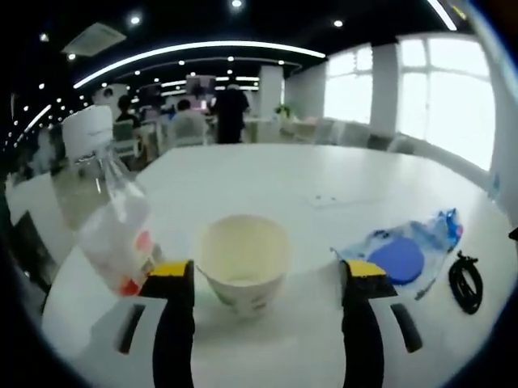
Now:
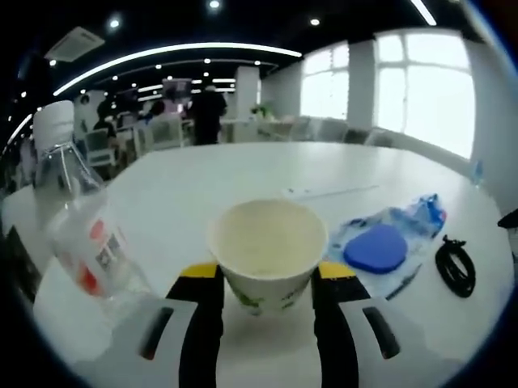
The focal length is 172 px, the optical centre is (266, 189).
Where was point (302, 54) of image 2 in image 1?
[325, 55]
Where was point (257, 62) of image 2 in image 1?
[281, 62]
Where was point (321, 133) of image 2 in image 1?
[345, 137]
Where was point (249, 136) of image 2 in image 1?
[273, 136]
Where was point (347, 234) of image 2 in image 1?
[371, 245]
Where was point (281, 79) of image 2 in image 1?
[305, 80]
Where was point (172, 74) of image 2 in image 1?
[195, 71]
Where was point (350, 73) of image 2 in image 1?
[374, 77]
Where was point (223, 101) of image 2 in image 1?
[246, 100]
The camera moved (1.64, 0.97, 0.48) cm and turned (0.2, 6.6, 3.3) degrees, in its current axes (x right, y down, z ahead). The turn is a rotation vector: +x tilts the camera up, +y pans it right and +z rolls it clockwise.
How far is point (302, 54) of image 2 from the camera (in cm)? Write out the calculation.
Match in image 1: (325, 55)
Lens distortion: too large to triangulate
Estimated depth ≈ 340.1 cm
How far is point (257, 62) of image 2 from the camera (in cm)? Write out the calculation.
Match in image 1: (281, 62)
Lens distortion: too large to triangulate
Estimated depth ≈ 425.8 cm
